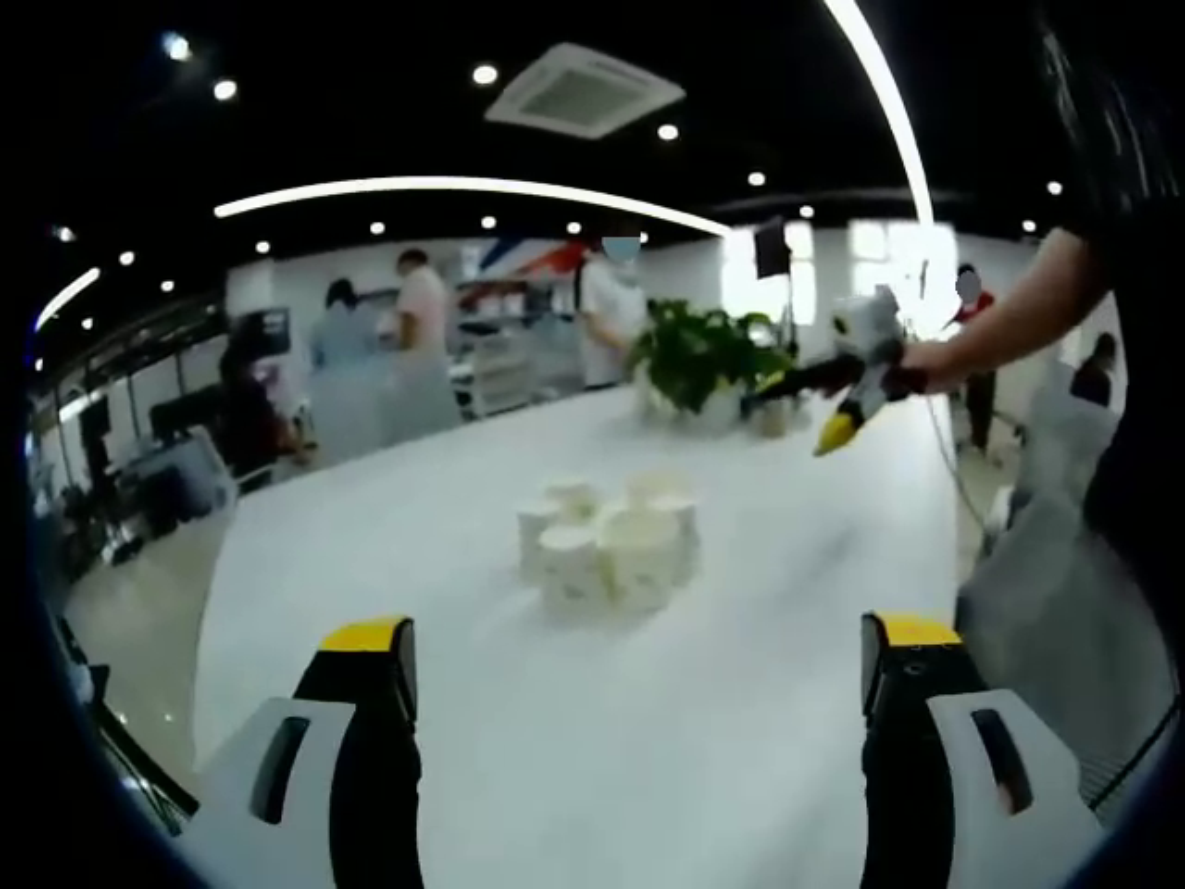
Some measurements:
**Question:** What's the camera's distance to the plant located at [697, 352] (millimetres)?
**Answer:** 803

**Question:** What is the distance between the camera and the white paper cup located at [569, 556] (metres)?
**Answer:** 0.345

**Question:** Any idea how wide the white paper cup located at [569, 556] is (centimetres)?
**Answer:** 6.0

